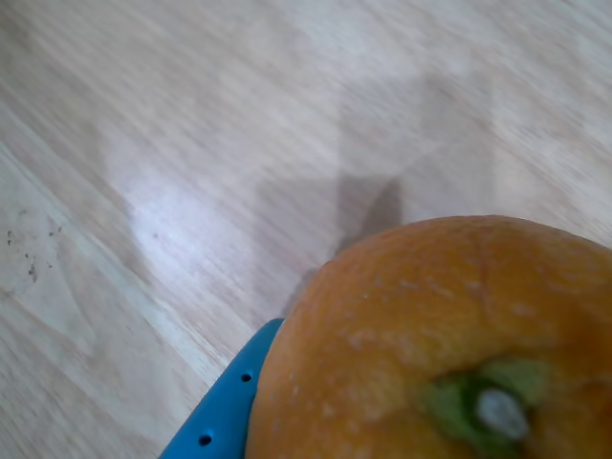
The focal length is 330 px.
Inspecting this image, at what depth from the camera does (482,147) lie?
0.590 feet

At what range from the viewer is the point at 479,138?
180 mm

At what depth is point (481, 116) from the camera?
0.180m

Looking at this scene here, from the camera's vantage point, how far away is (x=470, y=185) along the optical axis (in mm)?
180

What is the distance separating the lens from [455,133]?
0.182 m

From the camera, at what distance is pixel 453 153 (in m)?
0.182

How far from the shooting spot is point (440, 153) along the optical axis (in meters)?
0.182

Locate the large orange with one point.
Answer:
[449, 345]
